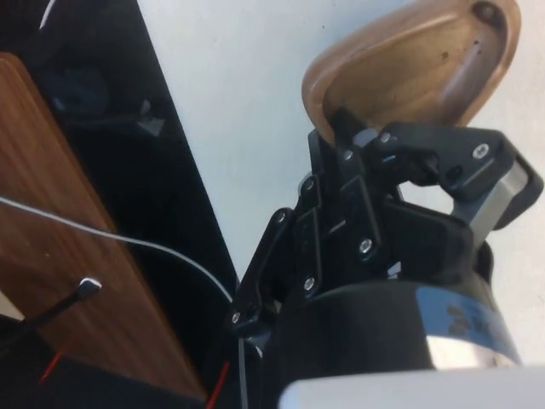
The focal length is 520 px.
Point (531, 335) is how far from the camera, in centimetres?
I'd estimate 48.2 centimetres.
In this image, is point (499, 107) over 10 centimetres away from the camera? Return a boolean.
True
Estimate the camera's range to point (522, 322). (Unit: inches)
Depth: 18.7 inches.
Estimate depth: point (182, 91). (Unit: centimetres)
Around 41.6 centimetres.
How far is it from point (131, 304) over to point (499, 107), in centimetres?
My estimate is 67.9 centimetres.
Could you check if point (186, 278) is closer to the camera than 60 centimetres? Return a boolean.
False
